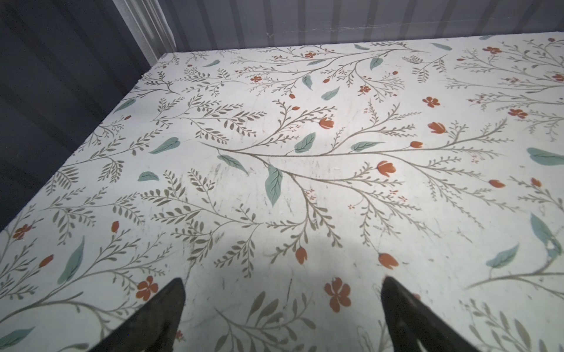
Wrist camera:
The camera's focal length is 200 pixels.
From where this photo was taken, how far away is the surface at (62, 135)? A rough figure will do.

0.25 metres

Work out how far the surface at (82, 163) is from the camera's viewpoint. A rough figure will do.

0.21 metres

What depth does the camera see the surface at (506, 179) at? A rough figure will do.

0.16 metres

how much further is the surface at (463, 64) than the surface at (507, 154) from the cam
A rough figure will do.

0.08 metres

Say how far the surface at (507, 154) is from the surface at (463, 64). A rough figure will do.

0.14 metres

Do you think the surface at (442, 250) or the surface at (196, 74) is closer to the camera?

the surface at (442, 250)

